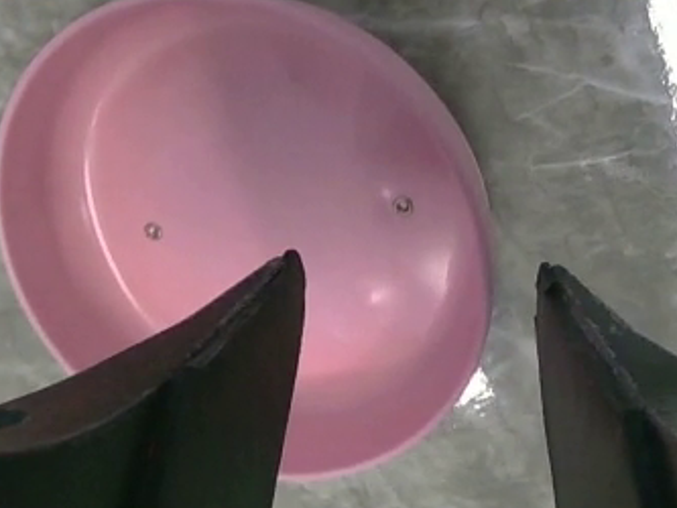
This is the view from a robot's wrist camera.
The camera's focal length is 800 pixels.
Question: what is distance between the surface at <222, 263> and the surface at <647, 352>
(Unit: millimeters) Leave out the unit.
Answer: 123

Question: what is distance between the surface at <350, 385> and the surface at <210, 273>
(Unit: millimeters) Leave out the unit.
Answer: 44

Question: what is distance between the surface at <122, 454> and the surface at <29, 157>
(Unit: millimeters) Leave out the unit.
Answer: 127

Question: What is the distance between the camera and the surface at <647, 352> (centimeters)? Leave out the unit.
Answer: 9.7

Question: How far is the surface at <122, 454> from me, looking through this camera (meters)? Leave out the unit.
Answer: 0.076

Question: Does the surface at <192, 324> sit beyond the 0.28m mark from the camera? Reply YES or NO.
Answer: NO.

